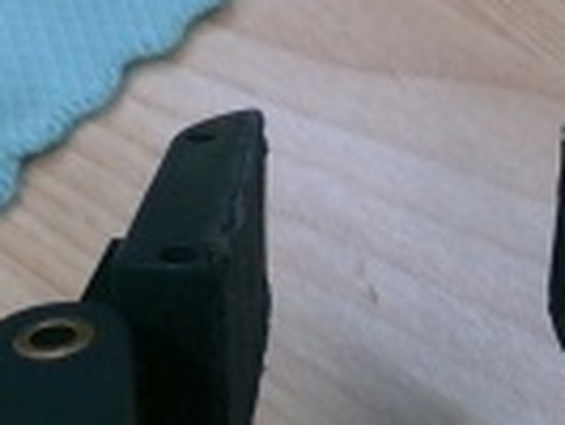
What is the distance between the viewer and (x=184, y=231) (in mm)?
78

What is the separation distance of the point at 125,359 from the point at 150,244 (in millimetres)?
11

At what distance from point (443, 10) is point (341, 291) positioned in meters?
0.059

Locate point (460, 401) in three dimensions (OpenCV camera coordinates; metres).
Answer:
(0.026, 0.027, 0.132)

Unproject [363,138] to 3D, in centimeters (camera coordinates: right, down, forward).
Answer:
(1.4, -1.3, 15.5)

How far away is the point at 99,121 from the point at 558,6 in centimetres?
8.5

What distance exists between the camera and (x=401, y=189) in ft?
0.491

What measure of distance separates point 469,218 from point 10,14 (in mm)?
92

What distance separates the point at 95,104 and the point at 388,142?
0.167ft

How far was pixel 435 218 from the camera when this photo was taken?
147 millimetres

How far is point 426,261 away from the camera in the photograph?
0.143 m

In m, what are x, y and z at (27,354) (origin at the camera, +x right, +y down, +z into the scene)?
(-0.018, 0.010, 0.069)

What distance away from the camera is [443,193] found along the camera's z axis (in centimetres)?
14.9

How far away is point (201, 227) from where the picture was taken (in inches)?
3.06

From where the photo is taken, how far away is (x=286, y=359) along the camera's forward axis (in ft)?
0.450

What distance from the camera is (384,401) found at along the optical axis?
0.437 feet

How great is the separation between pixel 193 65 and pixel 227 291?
0.097 meters

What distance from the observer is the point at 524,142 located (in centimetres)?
15.3
